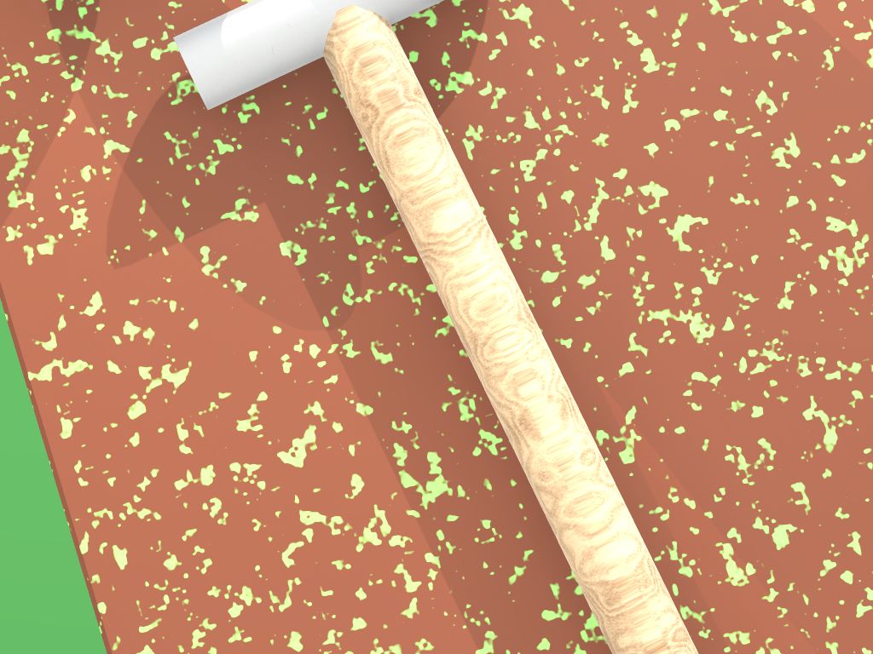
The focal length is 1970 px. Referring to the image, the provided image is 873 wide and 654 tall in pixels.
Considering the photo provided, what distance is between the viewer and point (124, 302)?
660mm

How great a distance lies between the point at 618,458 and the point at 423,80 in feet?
0.47

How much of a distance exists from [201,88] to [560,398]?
155mm

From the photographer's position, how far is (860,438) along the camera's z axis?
2.142 feet

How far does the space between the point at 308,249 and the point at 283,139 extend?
0.127 feet

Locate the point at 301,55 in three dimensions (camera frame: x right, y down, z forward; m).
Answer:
(-0.045, -0.090, 0.650)

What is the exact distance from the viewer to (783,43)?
670 millimetres

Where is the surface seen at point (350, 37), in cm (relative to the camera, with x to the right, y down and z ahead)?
(-2.8, -9.5, 64.4)

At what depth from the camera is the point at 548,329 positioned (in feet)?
2.16

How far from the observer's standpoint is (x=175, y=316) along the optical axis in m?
0.66

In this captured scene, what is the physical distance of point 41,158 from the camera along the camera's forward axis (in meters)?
0.67

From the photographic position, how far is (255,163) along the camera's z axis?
66.5 centimetres

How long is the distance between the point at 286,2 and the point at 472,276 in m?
0.11

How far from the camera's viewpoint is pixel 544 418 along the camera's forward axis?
0.63 meters

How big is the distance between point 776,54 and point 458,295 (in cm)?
14.1

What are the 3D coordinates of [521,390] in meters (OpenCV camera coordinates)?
(0.027, 0.020, 0.630)

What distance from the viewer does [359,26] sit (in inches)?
25.39

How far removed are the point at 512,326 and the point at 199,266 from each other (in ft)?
0.36
